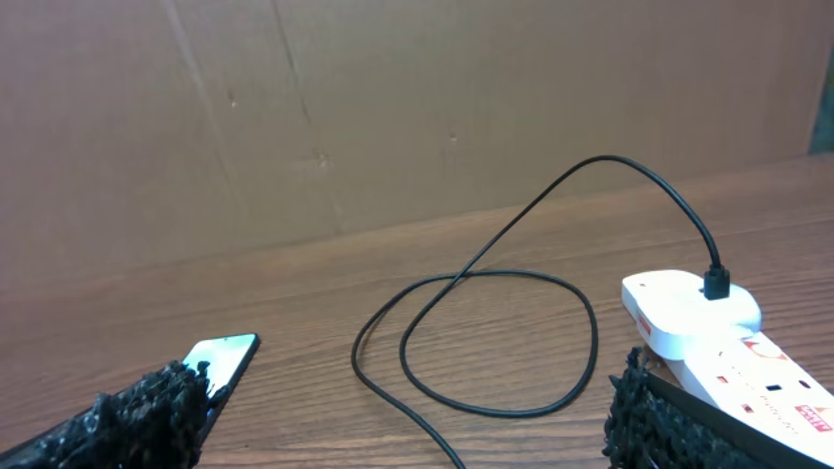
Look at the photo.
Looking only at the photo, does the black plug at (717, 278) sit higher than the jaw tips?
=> yes
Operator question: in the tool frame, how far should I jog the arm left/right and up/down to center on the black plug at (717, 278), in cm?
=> right 20 centimeters; down 7 centimeters
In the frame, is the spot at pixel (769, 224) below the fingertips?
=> no
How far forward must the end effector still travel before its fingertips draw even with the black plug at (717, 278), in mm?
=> about 166 millimeters
